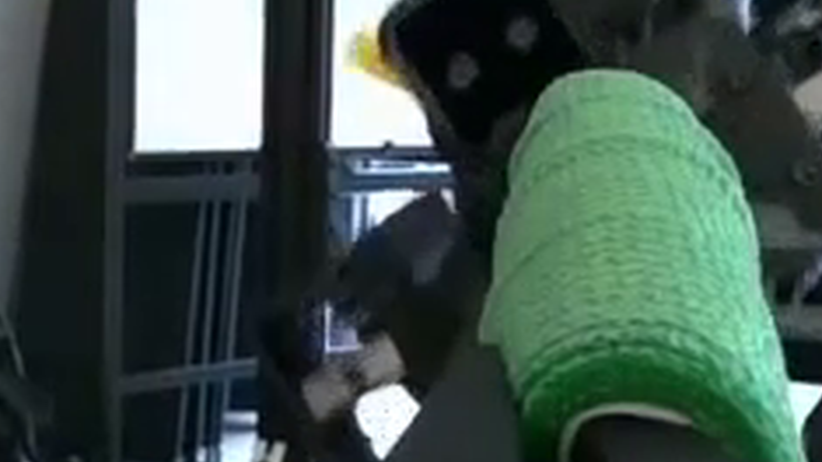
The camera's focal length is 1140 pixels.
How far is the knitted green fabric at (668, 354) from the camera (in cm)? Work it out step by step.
Physical span ≈ 2.4 cm
Edge pixels: (512, 380), (778, 337)
Apparent span = √((778 − 512)² + (380 − 337)²) = 269 px
Depth = focal length × physical span / apparent span = 1140 × 2.4 / 269 = 10.2 cm
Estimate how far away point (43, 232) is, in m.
3.109
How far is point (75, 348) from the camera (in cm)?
300.1
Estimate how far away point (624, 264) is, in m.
0.099
